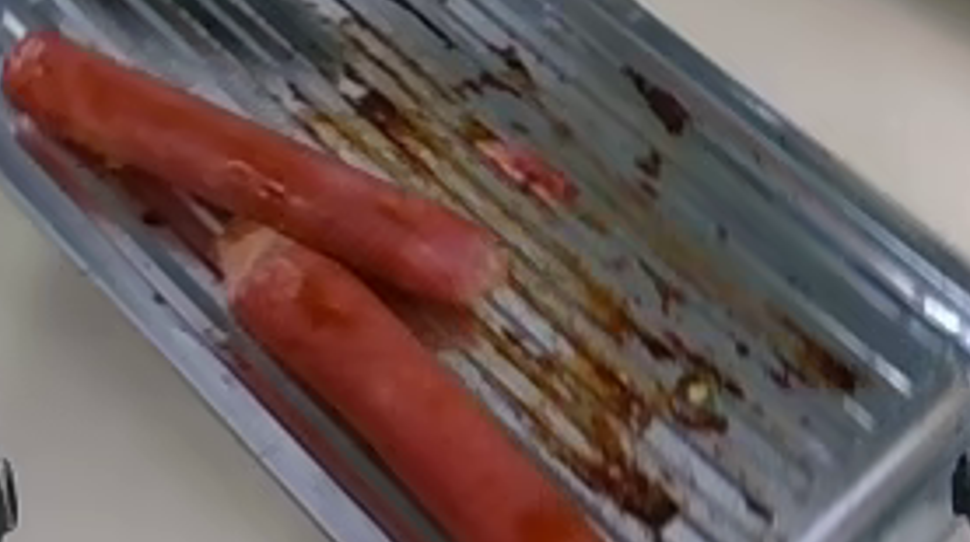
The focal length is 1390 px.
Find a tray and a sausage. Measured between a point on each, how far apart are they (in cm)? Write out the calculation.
Tray: pixel (726, 344), depth: about 28.6 cm
Sausage: pixel (138, 124), depth: about 28.7 cm
Offset across the image: about 13.0 cm
Depth offset = 28.7 - 28.6 = 0.1 cm
Total distance = sqrt(offset across the image^2 + depth offset^2) = sqrt(13.0^2 + 0.1^2) = 13.0 cm
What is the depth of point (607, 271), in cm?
29.8
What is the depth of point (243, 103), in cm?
32.4
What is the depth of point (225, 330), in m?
0.279
